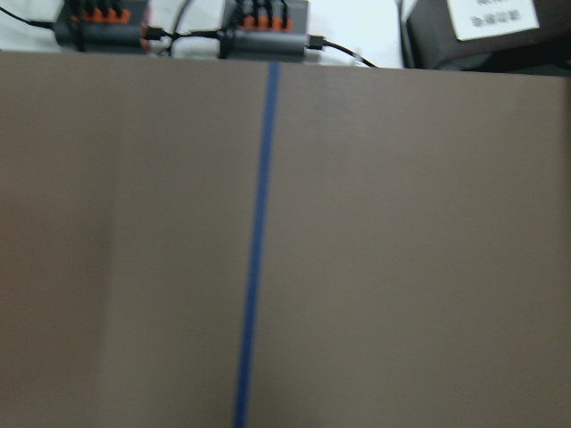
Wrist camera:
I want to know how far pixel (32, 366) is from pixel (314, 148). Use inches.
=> 11.4 in
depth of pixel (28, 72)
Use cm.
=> 35.0 cm
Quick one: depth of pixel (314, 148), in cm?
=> 34.8 cm
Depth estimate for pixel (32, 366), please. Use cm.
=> 33.1 cm
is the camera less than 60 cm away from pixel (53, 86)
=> Yes
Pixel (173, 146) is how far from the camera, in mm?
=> 347 mm
